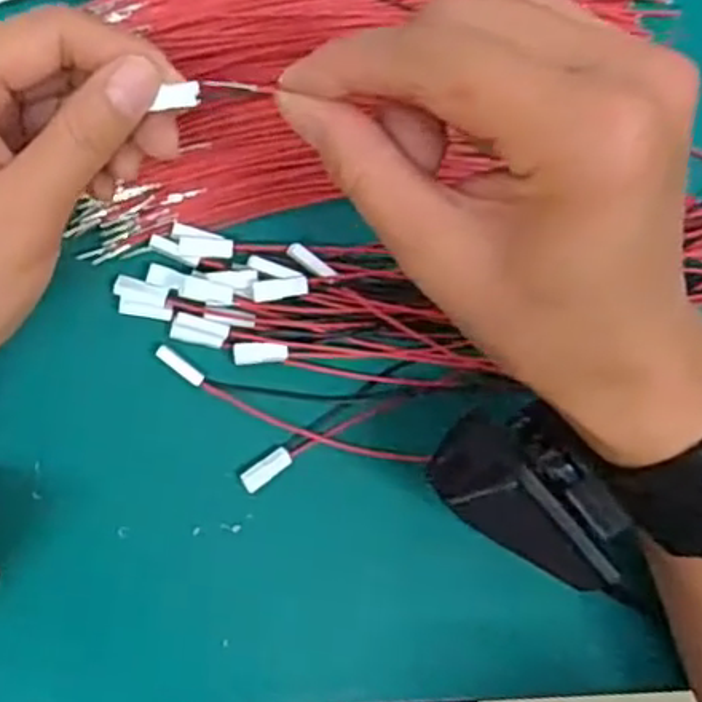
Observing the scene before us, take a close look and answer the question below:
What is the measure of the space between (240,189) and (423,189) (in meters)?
0.120

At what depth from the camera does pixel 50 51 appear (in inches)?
9.21

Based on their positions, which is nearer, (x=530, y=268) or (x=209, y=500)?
(x=530, y=268)

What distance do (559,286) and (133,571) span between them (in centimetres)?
17.9

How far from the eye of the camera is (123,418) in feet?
1.033

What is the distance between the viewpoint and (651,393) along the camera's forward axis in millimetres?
250

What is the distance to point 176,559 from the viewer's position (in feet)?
1.035

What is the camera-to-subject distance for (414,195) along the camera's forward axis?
0.228 metres

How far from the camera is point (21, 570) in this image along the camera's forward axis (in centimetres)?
30.0

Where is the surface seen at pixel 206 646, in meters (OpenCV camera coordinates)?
(-0.053, 0.105, 0.315)

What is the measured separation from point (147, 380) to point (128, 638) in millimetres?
91

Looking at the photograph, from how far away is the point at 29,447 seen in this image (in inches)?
12.00

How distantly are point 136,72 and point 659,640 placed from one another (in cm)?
26.7

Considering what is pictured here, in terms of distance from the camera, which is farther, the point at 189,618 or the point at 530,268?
the point at 189,618

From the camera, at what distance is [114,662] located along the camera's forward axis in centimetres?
30.5

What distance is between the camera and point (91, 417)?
0.312 meters

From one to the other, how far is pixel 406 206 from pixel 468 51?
0.133 feet

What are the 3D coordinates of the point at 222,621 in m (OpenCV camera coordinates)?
(-0.047, 0.096, 0.317)

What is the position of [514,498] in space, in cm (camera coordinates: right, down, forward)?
(4.7, 4.4, 28.7)

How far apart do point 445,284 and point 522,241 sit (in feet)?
0.078
